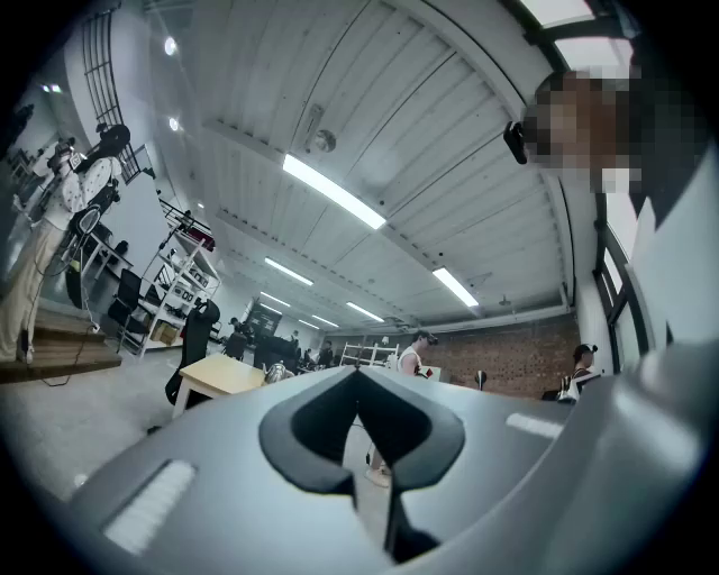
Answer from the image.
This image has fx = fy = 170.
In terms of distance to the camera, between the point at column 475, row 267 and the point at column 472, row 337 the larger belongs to the point at column 472, row 337.
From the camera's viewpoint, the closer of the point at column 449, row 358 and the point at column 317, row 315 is the point at column 449, row 358.
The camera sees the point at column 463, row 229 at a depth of 1.63 m.
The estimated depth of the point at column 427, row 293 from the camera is 2.99 m.
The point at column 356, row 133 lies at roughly 1.11 m from the camera.
